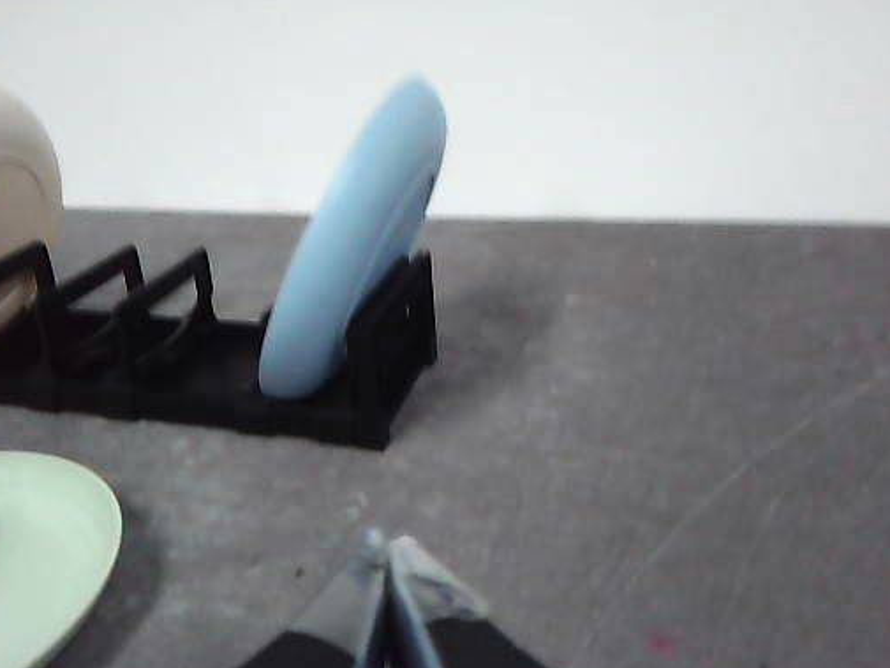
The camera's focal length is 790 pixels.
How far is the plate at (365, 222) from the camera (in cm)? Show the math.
Real span ≈ 17.6 cm
Edge pixels: (271, 395), (436, 95)
Span in pixels = √((436 - 271)² + (395 - 95)²) = 342 px
Depth = focal length · real span / span in pixels = 790 · 17.6 / 342 = 40.7 cm
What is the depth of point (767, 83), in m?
0.668
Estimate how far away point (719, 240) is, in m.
0.686
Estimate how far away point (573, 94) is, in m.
0.715
